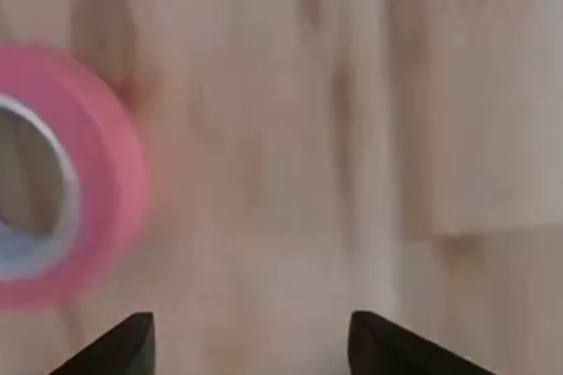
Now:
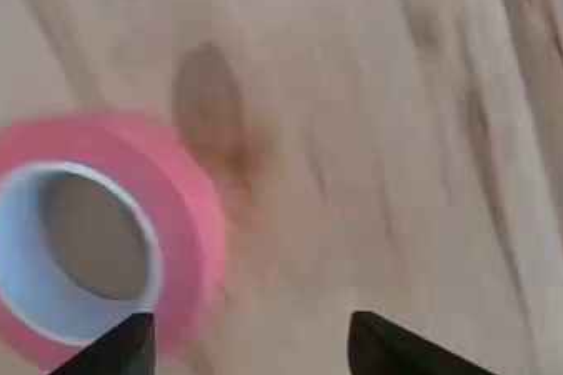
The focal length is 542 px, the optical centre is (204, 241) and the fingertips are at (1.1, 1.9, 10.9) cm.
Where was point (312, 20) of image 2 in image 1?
out of view
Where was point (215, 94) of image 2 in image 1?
[110, 26]
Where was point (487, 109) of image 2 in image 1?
[354, 89]
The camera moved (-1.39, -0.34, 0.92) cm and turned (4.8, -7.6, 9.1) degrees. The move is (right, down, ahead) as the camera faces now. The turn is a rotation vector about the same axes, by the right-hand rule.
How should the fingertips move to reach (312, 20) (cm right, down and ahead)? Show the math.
Match in image 1: out of view, so can't triangulate
Depth by eye ≈ 11.8 cm
Right of the camera = (x − centre x) × depth / focal length = (312 − 204) × 11.8 / 542 = 2.4 cm
Down from the camera = (y − centre y) × depth / focal length = (20 − 241) × 11.8 / 542 = -4.8 cm
Offset = (right, down, depth) − fingertips = (2.4, -4.8, 11.8) − (1.1, 1.9, 10.9) = (1.3, -6.7, 0.9) cm
Between the fingers? no
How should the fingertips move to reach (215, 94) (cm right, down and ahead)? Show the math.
Match in image 1: (110, 26)
Lens distortion: small
Without the rotation = (110, 26) rotated by (-4.8, 7.6, -9.1) degrees = (156, 91)
Disparity in x = 156 − 215 = -59 px
Pixels from centre = 156 − 204 = -48 px
Depth = (focal length × move right − pixels from centre × move ahead) / disparity = (542 × (-1.39) − (-48) × 0.92) / (-59) = (-753.38 − (-44.16)) / (-59) = -709.22 / (-59) = 12.0 cm
Right of the camera = (x − centre x) × depth / focal length = (215 − 204) × 12.0 / 542 = 0.2 cm
Down from the camera = (y − centre y) × depth / focal length = (94 − 241) × 12.0 / 542 = -3.3 cm
Offset = (right, down, depth) − fingertips = (0.2, -3.3, 12.0) − (1.1, 1.9, 10.9) = (-0.9, -5.2, 1.1) cm
Between the fingers? no
